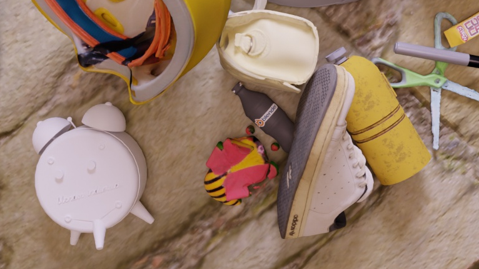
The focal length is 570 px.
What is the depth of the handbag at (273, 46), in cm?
66.2
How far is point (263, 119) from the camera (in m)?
0.69
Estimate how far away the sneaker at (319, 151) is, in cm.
64.8
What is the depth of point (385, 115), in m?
0.65
